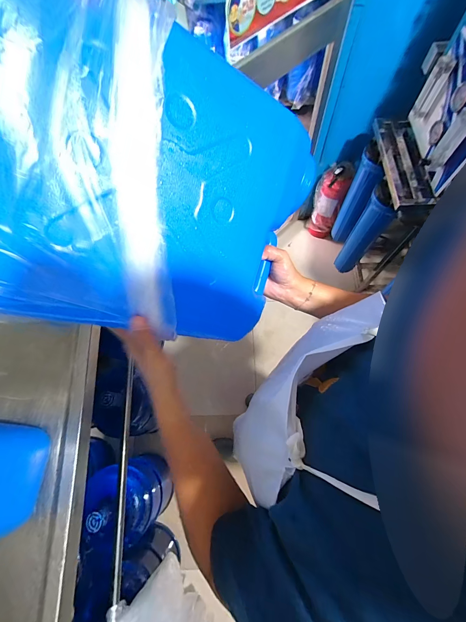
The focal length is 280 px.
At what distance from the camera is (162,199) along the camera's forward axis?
278 millimetres

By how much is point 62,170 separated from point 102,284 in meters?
0.10

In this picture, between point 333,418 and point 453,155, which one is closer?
point 333,418

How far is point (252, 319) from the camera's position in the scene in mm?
392

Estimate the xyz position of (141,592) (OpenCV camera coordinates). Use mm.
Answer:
(-275, 843, 828)

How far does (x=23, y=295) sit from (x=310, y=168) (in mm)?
403

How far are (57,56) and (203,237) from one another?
180mm

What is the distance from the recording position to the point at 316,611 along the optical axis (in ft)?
0.49

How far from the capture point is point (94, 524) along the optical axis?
0.83 metres

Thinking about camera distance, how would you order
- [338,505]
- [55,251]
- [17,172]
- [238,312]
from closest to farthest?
[338,505], [17,172], [55,251], [238,312]

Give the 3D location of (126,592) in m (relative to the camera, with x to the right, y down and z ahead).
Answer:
(-0.306, 0.807, 0.792)

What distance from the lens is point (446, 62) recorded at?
2.582 ft

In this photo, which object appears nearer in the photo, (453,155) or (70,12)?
(70,12)

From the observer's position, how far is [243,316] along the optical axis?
0.38m

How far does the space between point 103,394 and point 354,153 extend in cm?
148.2

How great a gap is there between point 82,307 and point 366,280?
4.880ft

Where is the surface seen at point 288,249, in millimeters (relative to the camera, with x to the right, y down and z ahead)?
(339, -378, 1689)

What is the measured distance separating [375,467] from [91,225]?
11.80 inches

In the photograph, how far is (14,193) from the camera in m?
0.22

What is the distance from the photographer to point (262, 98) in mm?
332

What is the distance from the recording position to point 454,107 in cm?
81.5

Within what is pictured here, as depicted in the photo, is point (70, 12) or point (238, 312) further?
point (238, 312)

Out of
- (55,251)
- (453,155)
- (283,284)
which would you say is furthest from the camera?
(453,155)
